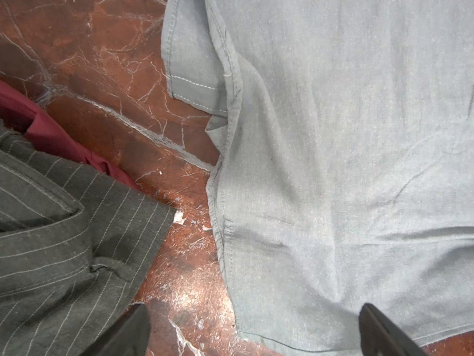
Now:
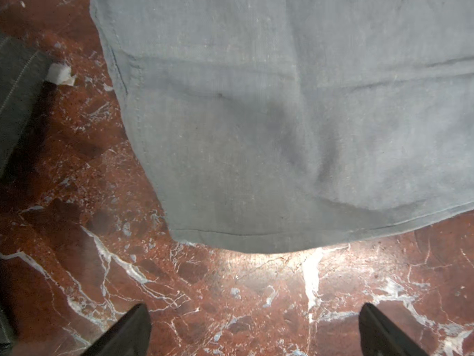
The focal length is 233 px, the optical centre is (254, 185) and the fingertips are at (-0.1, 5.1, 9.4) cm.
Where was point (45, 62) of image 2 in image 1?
[172, 215]
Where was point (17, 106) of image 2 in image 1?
[155, 247]
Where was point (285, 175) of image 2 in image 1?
[320, 300]
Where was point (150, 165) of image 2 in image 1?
[233, 289]
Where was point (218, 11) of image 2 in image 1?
[287, 199]
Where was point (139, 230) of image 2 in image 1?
[209, 325]
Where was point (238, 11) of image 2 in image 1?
[300, 202]
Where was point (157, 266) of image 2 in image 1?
[218, 353]
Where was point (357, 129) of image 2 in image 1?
[367, 272]
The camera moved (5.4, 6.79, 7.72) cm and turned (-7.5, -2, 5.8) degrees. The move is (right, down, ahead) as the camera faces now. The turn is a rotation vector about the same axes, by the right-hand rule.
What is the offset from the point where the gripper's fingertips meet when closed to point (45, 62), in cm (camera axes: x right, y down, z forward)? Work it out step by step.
In image 1: (172, 215)
Lens distortion: small
With the camera's turn undone = (172, 215) rotated by (7.5, 2, -5.8) degrees = (184, 192)
Parallax in x = 184 - 45 = 139 px
Pixels from centre = 184 - 254 = -70 px
Depth = (focal length * move right - pixels from centre * move ahead) / parallax = (233 * 5.4 - (-70) * 7.72) / 139 = (1258.2 - (-540.4)) / 139 = 1798.6 / 139 = 12.9 cm
Right of the camera ~ -11.6 cm
Down from the camera ~ -6.4 cm
From the fingertips = (right, down, depth) - fingertips = (-11.6, -6.4, 12.9) - (-0.1, 5.1, 9.4) = (-11.5, -11.5, 3.5) cm
Between the fingers? no
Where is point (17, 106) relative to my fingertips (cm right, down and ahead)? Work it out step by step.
In image 1: (155, 247)
Lens distortion: small
With the camera's turn undone = (155, 247) rotated by (7.5, 2, -5.8) degrees = (172, 223)
Parallax in x = 172 - 17 = 155 px
Pixels from centre = 172 - 254 = -82 px
Depth = (focal length * move right - pixels from centre * move ahead) / parallax = (233 * 5.4 - (-82) * 7.72) / 155 = (1258.2 - (-633.04)) / 155 = 1891.24 / 155 = 12.2 cm
Right of the camera ~ -12.5 cm
Down from the camera ~ -3.9 cm
From the fingertips = (right, down, depth) - fingertips = (-12.5, -3.9, 12.2) - (-0.1, 5.1, 9.4) = (-12.4, -9.0, 2.8) cm
Between the fingers? no
